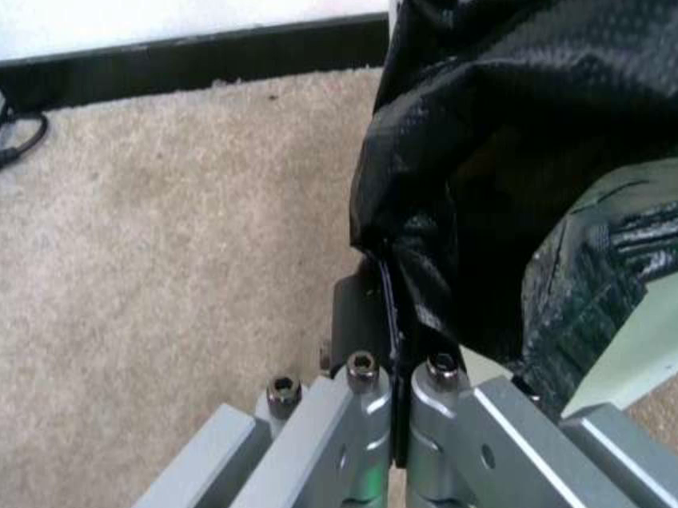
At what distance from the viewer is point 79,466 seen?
0.290m

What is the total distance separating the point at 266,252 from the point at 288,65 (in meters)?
0.207

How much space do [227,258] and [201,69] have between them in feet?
0.704

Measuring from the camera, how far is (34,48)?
1.513 ft

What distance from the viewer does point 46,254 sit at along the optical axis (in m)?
0.387

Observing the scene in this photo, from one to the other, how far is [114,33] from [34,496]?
37.2cm

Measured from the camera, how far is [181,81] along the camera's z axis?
48.6 cm

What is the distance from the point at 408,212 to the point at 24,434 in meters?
0.340

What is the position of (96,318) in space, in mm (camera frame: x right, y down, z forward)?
(-217, 43, 349)

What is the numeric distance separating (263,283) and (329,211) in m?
0.085

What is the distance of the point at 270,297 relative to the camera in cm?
34.7

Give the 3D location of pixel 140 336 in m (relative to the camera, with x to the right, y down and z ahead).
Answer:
(-0.171, 0.054, 0.337)

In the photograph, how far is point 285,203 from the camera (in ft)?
1.297

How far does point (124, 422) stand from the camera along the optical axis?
30.3cm

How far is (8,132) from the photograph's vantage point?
0.481 meters

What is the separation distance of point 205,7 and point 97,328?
0.284m

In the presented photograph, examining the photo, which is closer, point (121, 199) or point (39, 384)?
point (39, 384)

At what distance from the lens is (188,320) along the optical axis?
34.2 centimetres

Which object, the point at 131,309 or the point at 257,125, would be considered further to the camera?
the point at 257,125

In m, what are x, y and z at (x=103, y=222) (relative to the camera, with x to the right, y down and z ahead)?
(-0.242, -0.024, 0.401)
